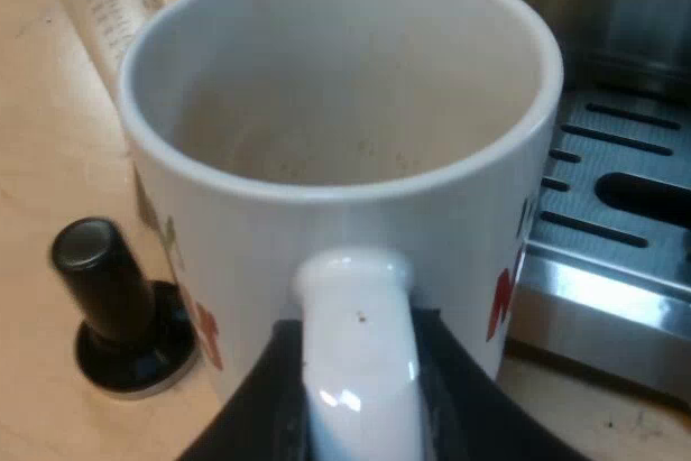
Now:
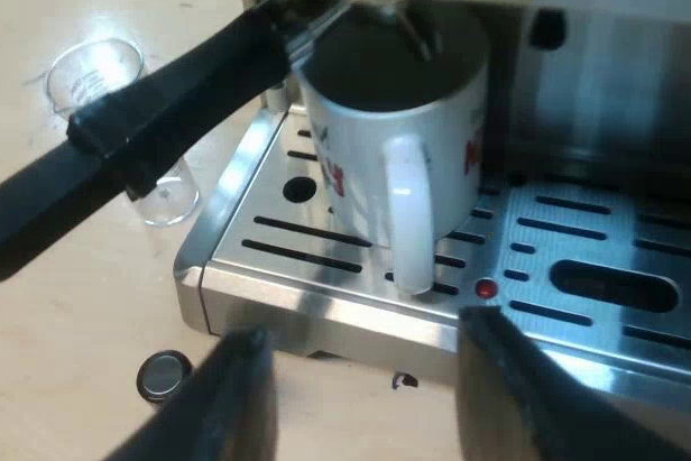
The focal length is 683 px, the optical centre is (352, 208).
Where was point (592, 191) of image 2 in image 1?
[661, 104]
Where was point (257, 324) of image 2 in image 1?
hidden
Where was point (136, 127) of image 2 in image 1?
out of view
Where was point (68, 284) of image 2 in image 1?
[23, 173]
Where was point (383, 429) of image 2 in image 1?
hidden
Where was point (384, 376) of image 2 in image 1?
hidden
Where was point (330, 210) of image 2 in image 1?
hidden
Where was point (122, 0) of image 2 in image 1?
out of view
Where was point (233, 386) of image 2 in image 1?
on the gripper
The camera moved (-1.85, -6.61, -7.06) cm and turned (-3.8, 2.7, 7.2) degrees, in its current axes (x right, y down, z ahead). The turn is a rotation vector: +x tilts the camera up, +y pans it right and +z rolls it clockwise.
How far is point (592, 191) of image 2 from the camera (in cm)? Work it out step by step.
Match in image 1: (661, 104)
Lens distortion: small
Without the rotation = (661, 104) rotated by (3.8, -2.7, -7.2) degrees = (609, 24)
Parallax in y = 24 - 191 = -167 px
Pixels from centre = 24 - 208 = -184 px
Depth = (focal length × move down - pixels from centre × move ahead) / parallax = (683 × (-6.61) - (-184) × (-7.06)) / (-167) = (-4514.63 - 1299.04) / (-167) = -5813.67 / (-167) = 34.8 cm
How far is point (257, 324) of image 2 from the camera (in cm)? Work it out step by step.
Match in image 1: hidden, so can't triangulate
Estimated depth ≈ 35.4 cm
